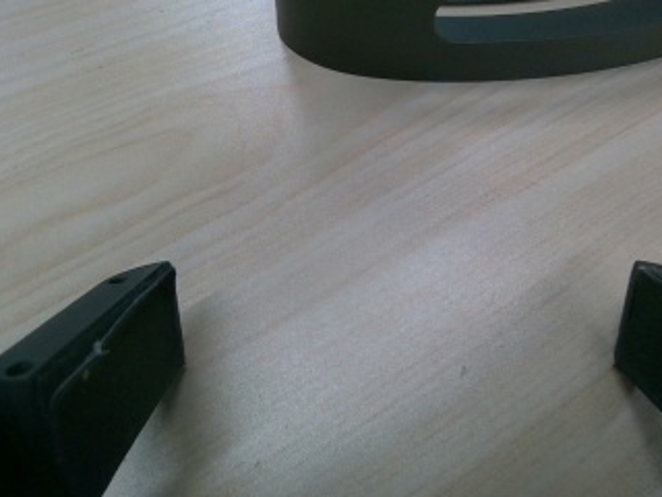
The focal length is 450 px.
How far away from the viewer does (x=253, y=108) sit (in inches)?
5.47

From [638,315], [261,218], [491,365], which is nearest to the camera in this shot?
[638,315]

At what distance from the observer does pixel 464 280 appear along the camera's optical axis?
4.32 inches

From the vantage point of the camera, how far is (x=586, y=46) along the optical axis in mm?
132

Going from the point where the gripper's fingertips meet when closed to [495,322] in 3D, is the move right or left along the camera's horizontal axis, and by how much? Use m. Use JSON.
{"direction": "right", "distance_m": 0.024}

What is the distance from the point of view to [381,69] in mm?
139

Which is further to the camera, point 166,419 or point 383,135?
point 383,135

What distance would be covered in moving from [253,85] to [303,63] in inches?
0.72

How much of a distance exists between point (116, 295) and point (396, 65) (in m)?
0.105

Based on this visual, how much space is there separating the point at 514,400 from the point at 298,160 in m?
0.083

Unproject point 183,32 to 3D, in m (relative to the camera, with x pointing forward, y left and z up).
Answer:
(0.156, 0.050, 0.074)

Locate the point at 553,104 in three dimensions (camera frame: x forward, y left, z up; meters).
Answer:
(0.134, -0.068, 0.044)

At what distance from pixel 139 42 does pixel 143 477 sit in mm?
134

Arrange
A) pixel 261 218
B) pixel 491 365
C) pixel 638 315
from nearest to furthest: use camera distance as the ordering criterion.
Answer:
1. pixel 638 315
2. pixel 491 365
3. pixel 261 218

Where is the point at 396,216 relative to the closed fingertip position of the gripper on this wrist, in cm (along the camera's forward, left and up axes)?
(0.6, -0.2, 1.6)

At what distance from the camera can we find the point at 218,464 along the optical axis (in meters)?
0.094

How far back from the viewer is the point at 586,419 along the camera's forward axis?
93 mm

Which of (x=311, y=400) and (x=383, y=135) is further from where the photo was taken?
(x=383, y=135)

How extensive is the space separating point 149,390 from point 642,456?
0.098 m

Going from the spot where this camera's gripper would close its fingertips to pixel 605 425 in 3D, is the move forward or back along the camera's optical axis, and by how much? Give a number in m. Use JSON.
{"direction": "back", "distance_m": 0.020}

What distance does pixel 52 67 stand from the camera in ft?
0.494

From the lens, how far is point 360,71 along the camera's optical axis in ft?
0.466

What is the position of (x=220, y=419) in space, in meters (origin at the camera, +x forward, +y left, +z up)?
(0.098, 0.024, -0.037)

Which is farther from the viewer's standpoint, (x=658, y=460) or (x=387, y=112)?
(x=387, y=112)

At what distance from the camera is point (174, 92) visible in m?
0.144

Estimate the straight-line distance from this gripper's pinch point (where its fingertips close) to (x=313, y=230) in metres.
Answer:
0.024

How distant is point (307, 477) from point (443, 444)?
0.096 feet
